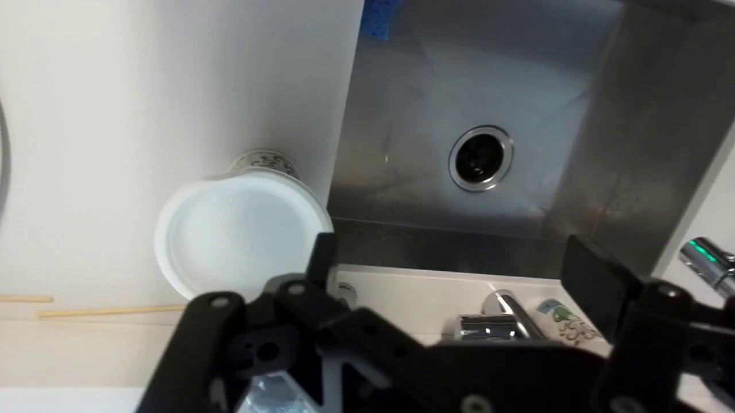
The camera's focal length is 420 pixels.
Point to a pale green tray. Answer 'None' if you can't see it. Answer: None
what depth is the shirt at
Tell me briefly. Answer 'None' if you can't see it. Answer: None
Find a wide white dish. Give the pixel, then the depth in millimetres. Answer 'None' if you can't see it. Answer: (241, 229), 375 mm
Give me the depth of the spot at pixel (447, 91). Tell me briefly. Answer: The depth is 665 mm.
